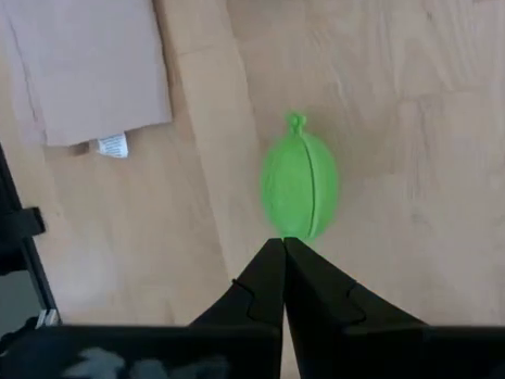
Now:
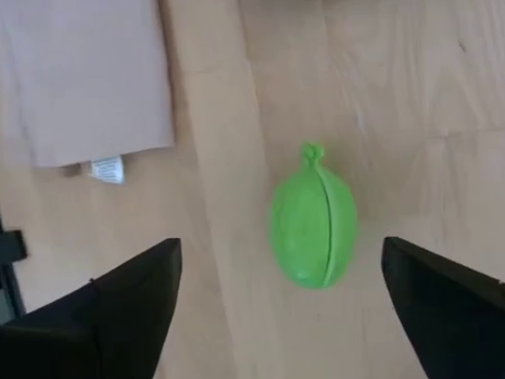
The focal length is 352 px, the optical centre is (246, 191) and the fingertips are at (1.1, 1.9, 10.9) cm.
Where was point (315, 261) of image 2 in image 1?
[301, 216]
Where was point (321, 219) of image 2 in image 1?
[305, 179]
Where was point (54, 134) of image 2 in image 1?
[63, 115]
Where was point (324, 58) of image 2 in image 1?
[304, 33]
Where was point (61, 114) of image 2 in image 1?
[67, 97]
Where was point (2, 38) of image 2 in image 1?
[9, 31]
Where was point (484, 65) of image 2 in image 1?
[449, 31]
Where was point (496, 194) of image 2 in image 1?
[463, 150]
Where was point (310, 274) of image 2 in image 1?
[297, 227]
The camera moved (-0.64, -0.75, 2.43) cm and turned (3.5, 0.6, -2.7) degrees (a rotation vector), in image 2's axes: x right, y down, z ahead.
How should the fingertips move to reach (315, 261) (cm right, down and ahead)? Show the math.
In image 1: (301, 216)
Lens distortion: small
Without the rotation = (301, 216) rotated by (-3.5, -0.6, 2.7) degrees = (296, 240)
Disparity in y = 240 - 261 = -21 px
Pixels from centre = 240 - 191 = 49 px
Depth = (focal length * move down - pixels from centre * move ahead) / disparity = (352 * (-0.75) - 49 * 2.43) / (-21) = (-264 - 119.07) / (-21) = -383.07 / (-21) = 18.2 cm
Right of the camera = (x - centre x) * depth / focal length = (315 - 246) * 18.2 / 352 = 3.6 cm
Down from the camera = (y - centre y) * depth / focal length = (261 - 191) * 18.2 / 352 = 3.6 cm
Offset = (right, down, depth) - fingertips = (3.6, 3.6, 18.2) - (1.1, 1.9, 10.9) = (2.5, 1.7, 7.3) cm
If I closed now, would that point be between the fingertips? no
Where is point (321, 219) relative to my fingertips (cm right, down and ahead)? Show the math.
In image 1: (305, 179)
Lens distortion: small
Without the rotation = (305, 179) rotated by (-3.5, -0.6, 2.7) degrees = (301, 203)
Disparity in x = 301 - 321 = -20 px
Pixels from centre = 301 - 246 = 55 px
Depth = (focal length * move right - pixels from centre * move ahead) / disparity = (352 * (-0.64) - 55 * 2.43) / (-20) = (-225.28 - 133.65) / (-20) = -358.93 / (-20) = 17.9 cm
Right of the camera = (x - centre x) * depth / focal length = (321 - 246) * 17.9 / 352 = 3.8 cm
Down from the camera = (y - centre y) * depth / focal length = (219 - 191) * 17.9 / 352 = 1.4 cm
Offset = (right, down, depth) - fingertips = (3.8, 1.4, 17.9) - (1.1, 1.9, 10.9) = (2.7, -0.5, 7.0) cm
If I closed now, would that point be between the fingertips? no
